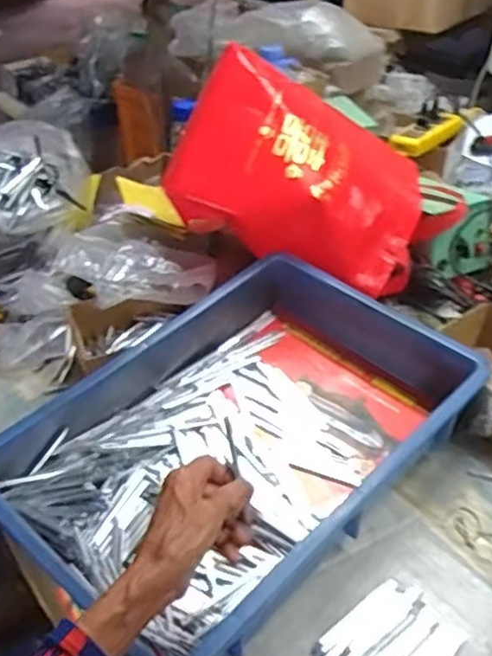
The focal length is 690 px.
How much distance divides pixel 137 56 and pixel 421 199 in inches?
39.84

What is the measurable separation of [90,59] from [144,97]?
14.97 inches

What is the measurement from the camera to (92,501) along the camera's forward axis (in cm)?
62.7

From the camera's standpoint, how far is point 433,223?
860mm

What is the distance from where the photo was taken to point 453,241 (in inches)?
34.65

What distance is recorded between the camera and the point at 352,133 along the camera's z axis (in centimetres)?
90.0

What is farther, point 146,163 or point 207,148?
point 146,163

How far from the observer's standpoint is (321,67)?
137.9cm

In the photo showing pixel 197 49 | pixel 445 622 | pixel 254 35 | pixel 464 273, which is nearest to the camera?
pixel 445 622

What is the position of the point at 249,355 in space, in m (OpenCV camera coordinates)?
(0.004, 0.031, 0.799)

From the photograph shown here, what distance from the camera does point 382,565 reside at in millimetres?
614

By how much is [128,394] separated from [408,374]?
30.7 centimetres

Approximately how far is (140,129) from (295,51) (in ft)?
1.816

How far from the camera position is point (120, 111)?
174.7 cm

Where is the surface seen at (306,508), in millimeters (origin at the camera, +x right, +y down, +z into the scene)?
(57, 169, 651)

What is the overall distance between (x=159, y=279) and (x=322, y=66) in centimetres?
78.6

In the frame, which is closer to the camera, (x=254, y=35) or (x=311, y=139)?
(x=311, y=139)

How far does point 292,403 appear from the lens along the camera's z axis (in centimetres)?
75.0

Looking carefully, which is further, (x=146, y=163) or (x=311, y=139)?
(x=146, y=163)

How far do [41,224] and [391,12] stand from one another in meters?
1.173

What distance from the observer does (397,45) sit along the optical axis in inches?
64.87

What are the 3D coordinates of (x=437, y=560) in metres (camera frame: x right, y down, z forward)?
(0.168, 0.205, 0.617)

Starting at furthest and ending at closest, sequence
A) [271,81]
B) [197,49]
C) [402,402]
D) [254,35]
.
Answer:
[197,49] > [254,35] > [271,81] > [402,402]
